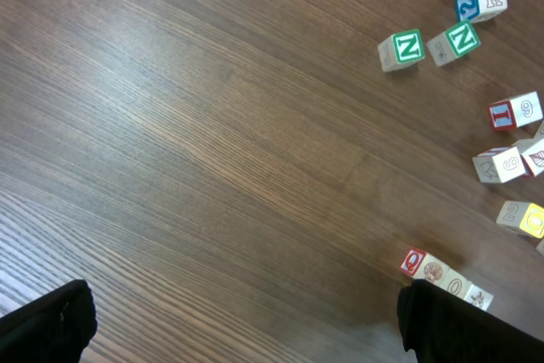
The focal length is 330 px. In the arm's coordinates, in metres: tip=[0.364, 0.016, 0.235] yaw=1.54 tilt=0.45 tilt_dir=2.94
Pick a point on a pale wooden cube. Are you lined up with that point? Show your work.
Pale wooden cube: pixel (498, 161)
Going straight down, the gripper lands at: (230, 211)
Offset right in the picture ≈ 0.273 m
Offset up in the picture ≈ 0.053 m
Picture right, in the arm's axes = (cos(yaw), sin(yaw)) = (cos(1.54), sin(1.54)) = (0.031, 1.000)
Picture up, in the arm's axes = (-sin(yaw), cos(yaw)) = (-1.000, 0.031)
Move = offset right × picture right + offset up × picture up = 0.273 × (0.031, 1.000) + 0.053 × (-1.000, 0.031) = (-0.045, 0.275) m
Target = tip + move = (0.364, 0.016) + (-0.045, 0.275) = (0.319, 0.291) m
Distance to move = √((-0.045)² + 0.275²) = 0.279 m
Lined up (within 0.02 m)? 0.279 ≥ 0.02, so no
